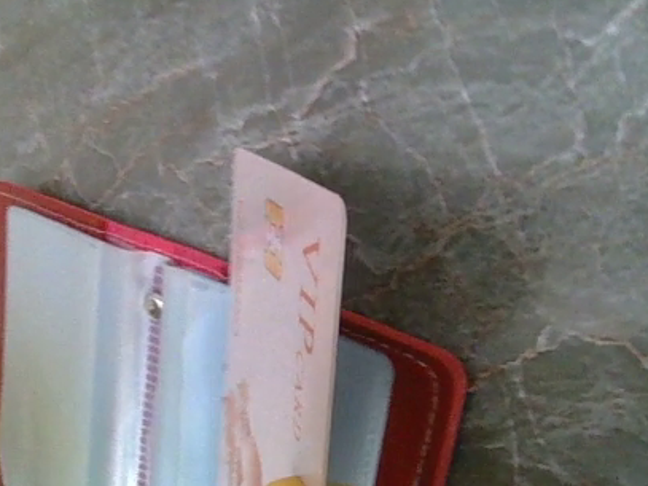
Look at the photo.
1. Camera distance of the card located at <282, 333>? Report lengths in m. Number only.
0.096
2. How far back is the spot at pixel <148, 70> relative to the spot at pixel <435, 156>, as seen by the camera? Report lengths in m. Number only.
0.047
3. Estimate the camera's range to the spot at pixel <46, 190>. Report lengths in m. Number only.
0.183
